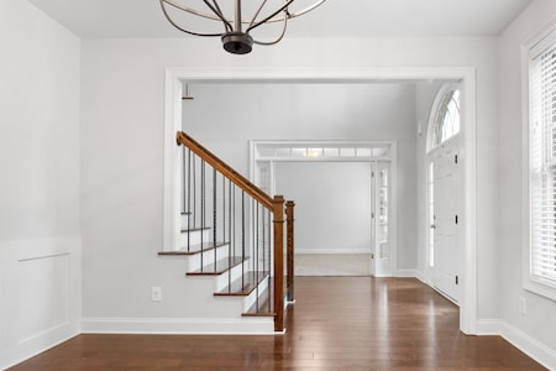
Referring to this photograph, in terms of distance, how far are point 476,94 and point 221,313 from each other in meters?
2.90

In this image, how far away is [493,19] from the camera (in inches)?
119

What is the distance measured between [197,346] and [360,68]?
2655mm

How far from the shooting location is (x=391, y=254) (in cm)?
614

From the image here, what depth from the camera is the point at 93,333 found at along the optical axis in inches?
138

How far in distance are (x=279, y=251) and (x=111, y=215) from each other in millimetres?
1495

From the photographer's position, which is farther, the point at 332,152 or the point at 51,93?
the point at 332,152

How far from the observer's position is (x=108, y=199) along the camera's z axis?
3.60m

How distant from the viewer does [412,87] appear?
632 centimetres

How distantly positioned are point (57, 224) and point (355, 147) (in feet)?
14.7

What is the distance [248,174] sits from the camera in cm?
637

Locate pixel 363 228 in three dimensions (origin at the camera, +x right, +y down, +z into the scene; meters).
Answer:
(2.24, 1.11, 9.88)

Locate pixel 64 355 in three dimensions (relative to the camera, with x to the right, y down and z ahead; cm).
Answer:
(-155, 125, 298)

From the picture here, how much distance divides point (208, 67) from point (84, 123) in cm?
118

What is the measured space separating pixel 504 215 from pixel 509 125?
0.73 metres

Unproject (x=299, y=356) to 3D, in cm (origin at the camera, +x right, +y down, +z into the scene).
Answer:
(16, 123, 272)

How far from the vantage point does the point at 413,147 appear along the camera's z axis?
6279 millimetres

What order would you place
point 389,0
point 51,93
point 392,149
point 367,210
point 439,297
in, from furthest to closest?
1. point 367,210
2. point 392,149
3. point 439,297
4. point 51,93
5. point 389,0

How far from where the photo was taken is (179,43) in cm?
367

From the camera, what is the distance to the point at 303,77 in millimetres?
3496

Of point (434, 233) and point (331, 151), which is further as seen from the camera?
point (331, 151)

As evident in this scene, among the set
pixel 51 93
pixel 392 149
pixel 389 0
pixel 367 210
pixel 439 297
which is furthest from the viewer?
pixel 367 210

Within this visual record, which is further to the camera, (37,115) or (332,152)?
(332,152)
